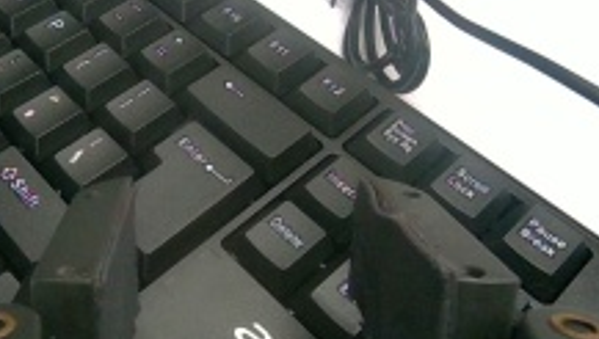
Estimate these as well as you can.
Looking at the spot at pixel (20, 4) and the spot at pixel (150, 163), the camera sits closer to the spot at pixel (150, 163).
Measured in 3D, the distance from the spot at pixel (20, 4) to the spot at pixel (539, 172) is 15.7 cm.
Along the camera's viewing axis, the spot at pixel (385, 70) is 18.7 cm out.
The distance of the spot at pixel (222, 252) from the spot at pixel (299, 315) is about 2.2 cm.
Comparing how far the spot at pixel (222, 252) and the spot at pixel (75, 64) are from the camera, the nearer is the spot at pixel (222, 252).
